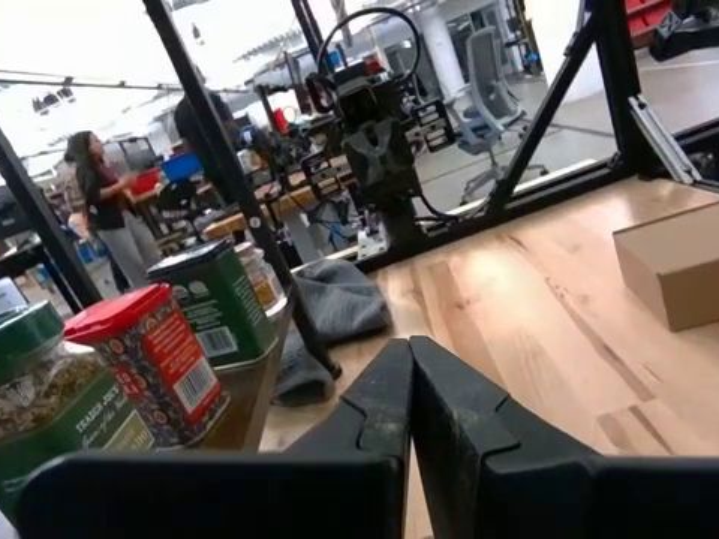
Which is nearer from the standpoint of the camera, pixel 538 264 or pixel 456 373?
pixel 456 373

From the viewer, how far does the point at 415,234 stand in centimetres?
75.4

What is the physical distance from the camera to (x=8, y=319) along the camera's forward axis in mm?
174

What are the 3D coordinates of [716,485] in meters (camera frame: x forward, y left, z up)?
(0.034, -0.026, -0.015)

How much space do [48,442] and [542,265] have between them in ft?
1.656

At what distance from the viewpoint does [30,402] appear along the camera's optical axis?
6.59 inches

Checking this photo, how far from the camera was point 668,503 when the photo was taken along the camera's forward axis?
0.113 feet

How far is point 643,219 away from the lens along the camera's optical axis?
56.2 centimetres

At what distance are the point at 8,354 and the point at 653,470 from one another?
191 millimetres

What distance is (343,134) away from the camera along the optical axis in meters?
0.589

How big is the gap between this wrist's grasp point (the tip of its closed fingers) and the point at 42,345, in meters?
0.139

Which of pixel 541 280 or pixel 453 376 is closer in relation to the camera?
pixel 453 376

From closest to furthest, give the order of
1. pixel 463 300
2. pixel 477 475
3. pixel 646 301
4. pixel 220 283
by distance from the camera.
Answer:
pixel 477 475 → pixel 220 283 → pixel 646 301 → pixel 463 300

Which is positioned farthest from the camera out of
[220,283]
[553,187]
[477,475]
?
[553,187]

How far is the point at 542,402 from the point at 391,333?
0.720 ft

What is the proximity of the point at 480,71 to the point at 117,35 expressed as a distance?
9.144ft

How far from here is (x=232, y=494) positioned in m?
0.035

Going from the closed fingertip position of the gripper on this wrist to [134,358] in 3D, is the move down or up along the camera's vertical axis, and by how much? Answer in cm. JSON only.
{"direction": "down", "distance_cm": 2.4}

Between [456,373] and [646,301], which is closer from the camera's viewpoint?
[456,373]

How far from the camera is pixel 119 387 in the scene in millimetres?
201

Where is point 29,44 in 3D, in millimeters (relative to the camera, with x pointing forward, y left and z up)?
(3641, 2465, 1683)

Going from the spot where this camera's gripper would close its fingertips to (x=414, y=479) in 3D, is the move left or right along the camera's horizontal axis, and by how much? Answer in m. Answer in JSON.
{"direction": "right", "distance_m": 0.026}

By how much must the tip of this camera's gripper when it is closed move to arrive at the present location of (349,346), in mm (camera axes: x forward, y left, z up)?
(448, 23, -69)

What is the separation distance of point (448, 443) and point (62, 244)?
1.650 feet

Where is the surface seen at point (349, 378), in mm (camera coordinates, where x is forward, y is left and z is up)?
(493, 10, -110)

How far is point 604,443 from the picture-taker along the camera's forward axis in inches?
11.66

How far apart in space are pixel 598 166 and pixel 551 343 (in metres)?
0.444
